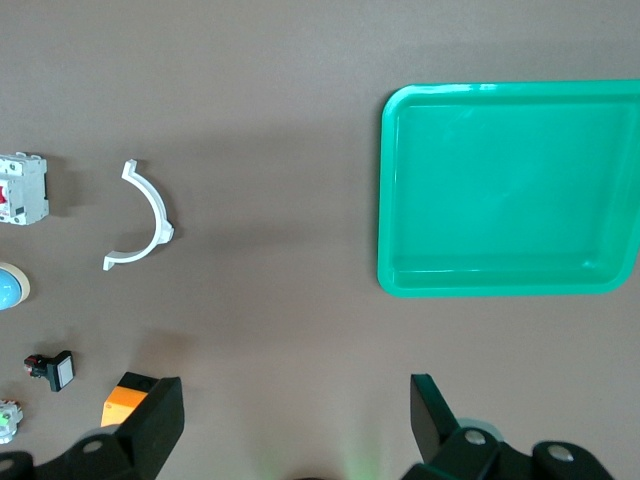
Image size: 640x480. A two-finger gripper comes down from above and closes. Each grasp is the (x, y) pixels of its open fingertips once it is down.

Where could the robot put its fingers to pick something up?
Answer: [[150, 225], [182, 236]]

